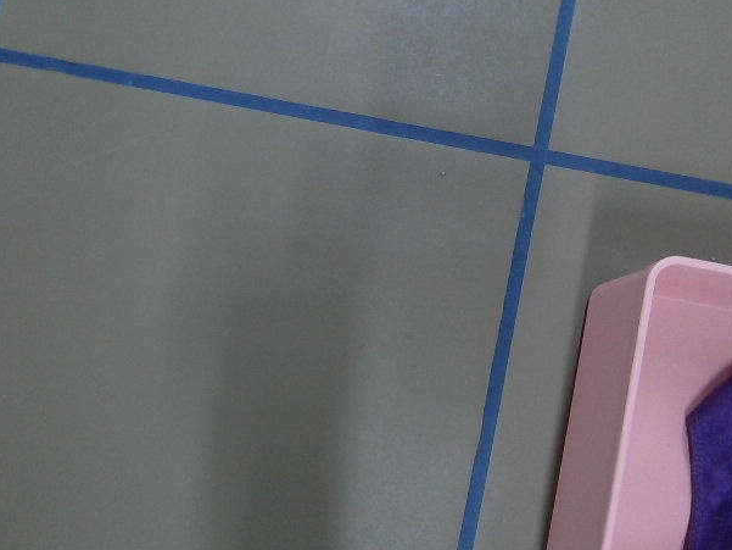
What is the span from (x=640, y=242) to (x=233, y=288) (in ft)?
0.917

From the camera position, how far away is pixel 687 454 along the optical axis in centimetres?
37.3

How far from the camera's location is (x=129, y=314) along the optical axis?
0.390 metres

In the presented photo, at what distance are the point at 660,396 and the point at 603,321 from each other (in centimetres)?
8.4

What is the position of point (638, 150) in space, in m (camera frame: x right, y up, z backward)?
(0.187, 0.085, -0.384)

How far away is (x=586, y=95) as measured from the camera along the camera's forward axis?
38.7 cm

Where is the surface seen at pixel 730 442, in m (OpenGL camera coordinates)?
(0.234, -0.107, -0.361)

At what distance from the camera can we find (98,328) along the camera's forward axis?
1.282 ft

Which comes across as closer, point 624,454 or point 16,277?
point 624,454

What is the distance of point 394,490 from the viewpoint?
38.0 centimetres

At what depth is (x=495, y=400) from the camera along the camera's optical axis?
38.0cm

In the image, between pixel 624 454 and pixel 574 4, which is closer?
pixel 624 454

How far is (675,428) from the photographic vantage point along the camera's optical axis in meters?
0.374

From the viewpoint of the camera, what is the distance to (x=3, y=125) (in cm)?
39.9

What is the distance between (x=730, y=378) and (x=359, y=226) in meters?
0.265

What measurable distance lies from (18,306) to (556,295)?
1.217ft

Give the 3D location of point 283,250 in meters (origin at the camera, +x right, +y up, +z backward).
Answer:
(-0.057, 0.017, -0.389)

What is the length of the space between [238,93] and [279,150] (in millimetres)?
51

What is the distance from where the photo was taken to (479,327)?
1.255ft

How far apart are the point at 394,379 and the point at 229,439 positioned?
0.119 meters

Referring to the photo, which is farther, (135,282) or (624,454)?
(135,282)
